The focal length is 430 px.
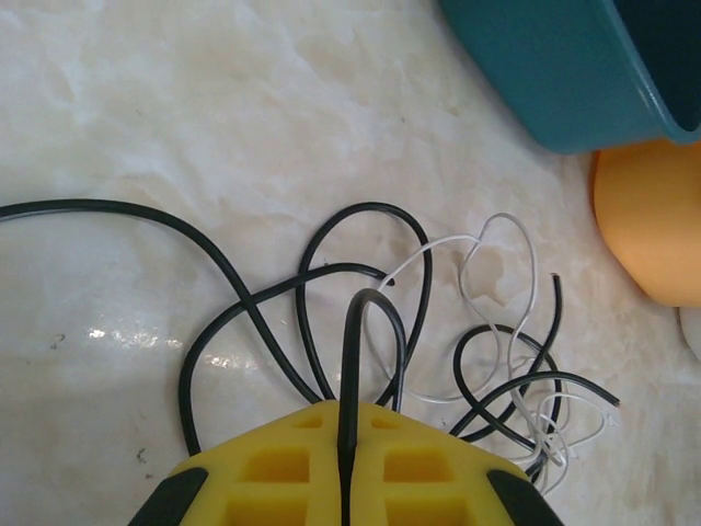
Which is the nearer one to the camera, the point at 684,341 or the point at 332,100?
the point at 332,100

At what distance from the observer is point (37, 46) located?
4.17 inches

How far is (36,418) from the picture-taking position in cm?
10.0

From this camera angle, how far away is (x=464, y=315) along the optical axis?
19.5 centimetres

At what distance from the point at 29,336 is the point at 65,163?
0.142 ft

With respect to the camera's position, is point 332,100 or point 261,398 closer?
point 261,398

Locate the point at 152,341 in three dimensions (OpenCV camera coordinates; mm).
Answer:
(-52, 20, 117)

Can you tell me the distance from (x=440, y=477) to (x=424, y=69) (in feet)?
0.567

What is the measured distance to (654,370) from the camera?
321mm

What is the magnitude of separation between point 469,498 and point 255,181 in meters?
0.109

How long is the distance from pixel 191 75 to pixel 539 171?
19.3cm

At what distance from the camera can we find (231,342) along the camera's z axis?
130 mm

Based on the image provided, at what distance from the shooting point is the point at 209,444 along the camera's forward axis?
124 millimetres

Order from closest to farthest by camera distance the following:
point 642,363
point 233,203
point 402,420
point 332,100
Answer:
point 402,420, point 233,203, point 332,100, point 642,363

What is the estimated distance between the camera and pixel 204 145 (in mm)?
129

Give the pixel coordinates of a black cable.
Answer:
(351, 329)

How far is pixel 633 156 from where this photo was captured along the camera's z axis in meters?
0.253

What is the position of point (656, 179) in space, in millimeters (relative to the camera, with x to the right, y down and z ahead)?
(175, -49, 238)
